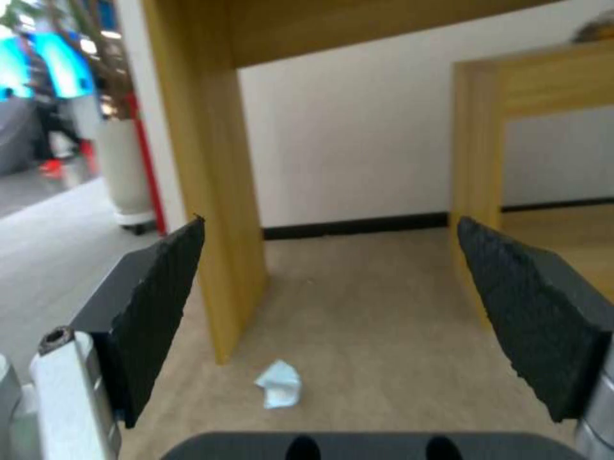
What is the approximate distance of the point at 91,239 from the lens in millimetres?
1834

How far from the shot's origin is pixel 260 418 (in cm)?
67.0

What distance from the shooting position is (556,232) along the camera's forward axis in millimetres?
898

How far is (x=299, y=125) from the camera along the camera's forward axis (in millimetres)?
1273

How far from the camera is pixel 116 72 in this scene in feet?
5.627

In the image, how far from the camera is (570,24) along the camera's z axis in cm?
101.9

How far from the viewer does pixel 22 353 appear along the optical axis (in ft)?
3.318

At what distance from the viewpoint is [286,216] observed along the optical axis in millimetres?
1380

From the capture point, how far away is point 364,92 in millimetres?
1195

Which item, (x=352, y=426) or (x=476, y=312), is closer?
(x=352, y=426)

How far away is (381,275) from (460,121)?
434 millimetres

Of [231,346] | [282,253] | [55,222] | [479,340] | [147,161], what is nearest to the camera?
[479,340]

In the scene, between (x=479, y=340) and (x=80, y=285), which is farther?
(x=80, y=285)

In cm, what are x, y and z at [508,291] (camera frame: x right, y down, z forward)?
(6.3, 1.5, 9.5)

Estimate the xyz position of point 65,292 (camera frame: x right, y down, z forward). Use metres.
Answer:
(-1.052, 0.207, 1.327)

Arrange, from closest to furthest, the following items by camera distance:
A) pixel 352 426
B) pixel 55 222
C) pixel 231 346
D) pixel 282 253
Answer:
pixel 352 426 → pixel 231 346 → pixel 282 253 → pixel 55 222

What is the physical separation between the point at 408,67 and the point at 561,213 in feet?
2.084

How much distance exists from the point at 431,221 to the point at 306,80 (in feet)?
2.173

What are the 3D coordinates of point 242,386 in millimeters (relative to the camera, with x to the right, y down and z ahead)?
(-159, 289, 750)

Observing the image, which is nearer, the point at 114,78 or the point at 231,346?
the point at 231,346

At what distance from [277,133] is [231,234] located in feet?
1.716

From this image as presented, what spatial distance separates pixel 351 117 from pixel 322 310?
0.608m

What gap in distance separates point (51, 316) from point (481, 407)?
1451 millimetres
